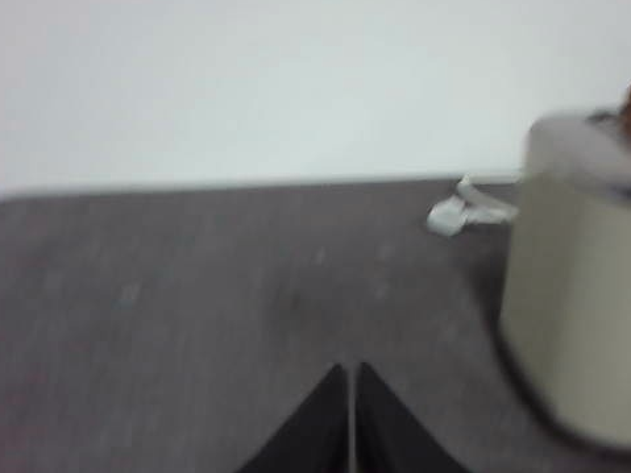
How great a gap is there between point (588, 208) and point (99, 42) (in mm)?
560

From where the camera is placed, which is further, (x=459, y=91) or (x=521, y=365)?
(x=459, y=91)

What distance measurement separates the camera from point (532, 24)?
2.328 feet

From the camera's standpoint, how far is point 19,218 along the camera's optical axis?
673 mm

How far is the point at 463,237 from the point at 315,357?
0.815ft

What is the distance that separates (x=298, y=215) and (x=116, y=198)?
0.720 feet

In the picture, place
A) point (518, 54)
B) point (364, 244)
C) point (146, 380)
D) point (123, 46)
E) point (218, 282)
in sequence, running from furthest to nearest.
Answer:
point (518, 54)
point (123, 46)
point (364, 244)
point (218, 282)
point (146, 380)

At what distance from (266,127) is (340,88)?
0.100 meters

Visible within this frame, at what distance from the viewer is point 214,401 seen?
41.3cm

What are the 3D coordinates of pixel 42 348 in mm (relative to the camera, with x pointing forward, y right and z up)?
(469, -206, -85)

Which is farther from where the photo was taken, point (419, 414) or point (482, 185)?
point (482, 185)

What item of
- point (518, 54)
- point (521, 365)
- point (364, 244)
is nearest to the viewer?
point (521, 365)

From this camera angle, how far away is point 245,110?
71.8cm

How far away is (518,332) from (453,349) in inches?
2.47

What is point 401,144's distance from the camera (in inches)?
29.91

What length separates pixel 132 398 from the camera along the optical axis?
41.7cm

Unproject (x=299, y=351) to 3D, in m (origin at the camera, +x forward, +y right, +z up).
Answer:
(0.459, -0.012, -0.088)

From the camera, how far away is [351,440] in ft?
1.145

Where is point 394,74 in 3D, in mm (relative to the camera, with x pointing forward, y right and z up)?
(719, 96, 196)

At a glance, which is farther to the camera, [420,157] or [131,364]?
[420,157]

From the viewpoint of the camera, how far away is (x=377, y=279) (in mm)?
549

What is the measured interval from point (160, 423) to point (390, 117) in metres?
0.480

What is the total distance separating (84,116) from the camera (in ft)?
2.306
